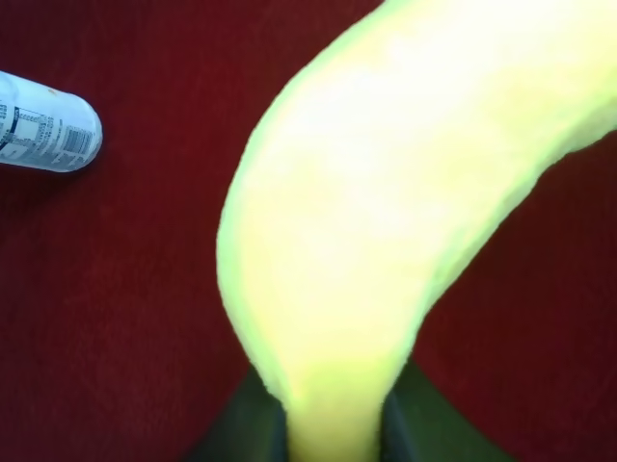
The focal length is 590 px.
Compute the norm of the vector from the point at (100, 329) to the point at (130, 432). In centimetres, please. Return JSON. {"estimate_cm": 6.7}
Find the white bottle and give the pixel. Return JSON. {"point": [48, 123]}
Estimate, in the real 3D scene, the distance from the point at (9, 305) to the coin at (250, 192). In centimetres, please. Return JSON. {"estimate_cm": null}
